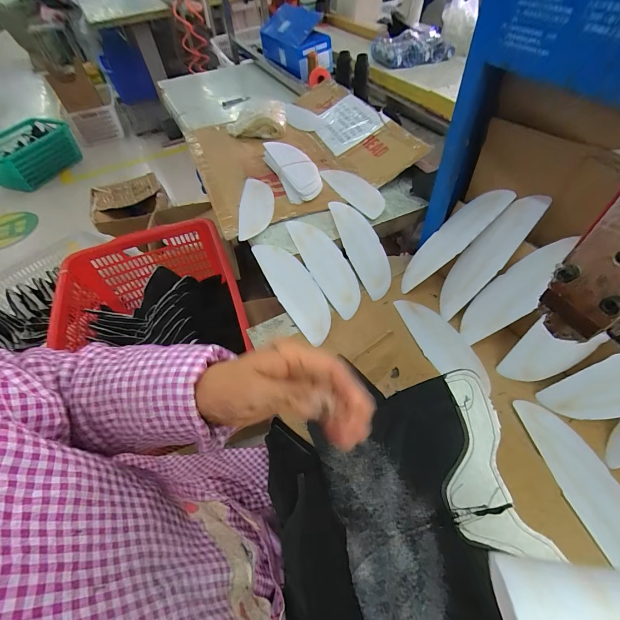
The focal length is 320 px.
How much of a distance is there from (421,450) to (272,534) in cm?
23.0

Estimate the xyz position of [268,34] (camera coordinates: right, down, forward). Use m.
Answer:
(-0.151, -1.026, 1.237)

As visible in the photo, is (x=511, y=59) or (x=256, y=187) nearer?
(x=511, y=59)

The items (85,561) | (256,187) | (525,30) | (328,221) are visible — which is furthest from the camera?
(256,187)

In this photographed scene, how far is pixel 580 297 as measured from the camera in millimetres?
159

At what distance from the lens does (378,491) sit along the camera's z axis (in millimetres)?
338

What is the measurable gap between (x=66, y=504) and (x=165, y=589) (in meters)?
0.086

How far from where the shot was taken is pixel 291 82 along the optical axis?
118.6cm

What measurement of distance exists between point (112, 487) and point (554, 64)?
0.545 meters

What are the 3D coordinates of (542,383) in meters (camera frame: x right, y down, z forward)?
(0.332, 0.106, 0.448)

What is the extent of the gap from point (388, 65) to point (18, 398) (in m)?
1.197

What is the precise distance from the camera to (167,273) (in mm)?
833

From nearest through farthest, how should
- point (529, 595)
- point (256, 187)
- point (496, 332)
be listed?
1. point (529, 595)
2. point (496, 332)
3. point (256, 187)

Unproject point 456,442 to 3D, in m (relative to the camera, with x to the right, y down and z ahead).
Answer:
(0.152, 0.138, 0.324)

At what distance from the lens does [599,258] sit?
0.145 meters

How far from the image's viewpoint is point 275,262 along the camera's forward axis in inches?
23.93

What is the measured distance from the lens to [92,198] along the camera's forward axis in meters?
1.679

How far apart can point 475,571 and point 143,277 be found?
1.043 meters

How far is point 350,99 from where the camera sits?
2.889ft

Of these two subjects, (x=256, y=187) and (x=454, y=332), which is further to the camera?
(x=256, y=187)

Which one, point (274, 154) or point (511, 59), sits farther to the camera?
point (274, 154)

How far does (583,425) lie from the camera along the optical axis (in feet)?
1.375

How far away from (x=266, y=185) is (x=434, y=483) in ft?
2.221
